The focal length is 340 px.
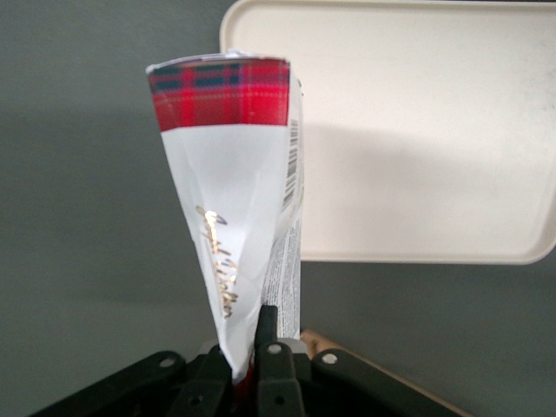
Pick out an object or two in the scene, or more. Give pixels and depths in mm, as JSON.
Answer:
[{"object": "red cookie box", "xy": [234, 173], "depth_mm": 98}, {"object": "cream tray", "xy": [434, 129], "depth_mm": 351}]

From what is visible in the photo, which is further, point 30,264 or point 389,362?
point 389,362

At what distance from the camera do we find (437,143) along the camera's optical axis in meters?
0.36

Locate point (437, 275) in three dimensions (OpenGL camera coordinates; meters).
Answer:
(0.193, -0.077, -0.413)

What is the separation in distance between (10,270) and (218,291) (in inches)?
17.30

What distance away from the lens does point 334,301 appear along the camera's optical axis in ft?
1.39

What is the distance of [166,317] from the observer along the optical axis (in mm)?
436

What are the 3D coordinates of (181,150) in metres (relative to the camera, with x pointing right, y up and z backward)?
(-0.029, 0.018, -0.097)

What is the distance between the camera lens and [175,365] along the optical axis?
0.11 m

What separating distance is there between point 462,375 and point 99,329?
50.0 cm

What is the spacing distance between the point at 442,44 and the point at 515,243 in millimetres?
246

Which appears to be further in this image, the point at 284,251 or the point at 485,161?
the point at 485,161

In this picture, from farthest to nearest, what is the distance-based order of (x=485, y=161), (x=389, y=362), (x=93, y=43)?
1. (x=389, y=362)
2. (x=485, y=161)
3. (x=93, y=43)

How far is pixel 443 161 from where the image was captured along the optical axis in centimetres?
36.3

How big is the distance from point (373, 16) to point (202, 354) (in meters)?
0.33

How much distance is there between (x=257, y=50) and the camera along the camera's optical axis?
0.32 meters

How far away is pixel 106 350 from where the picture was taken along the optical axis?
0.45 meters

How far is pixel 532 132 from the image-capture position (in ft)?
1.16
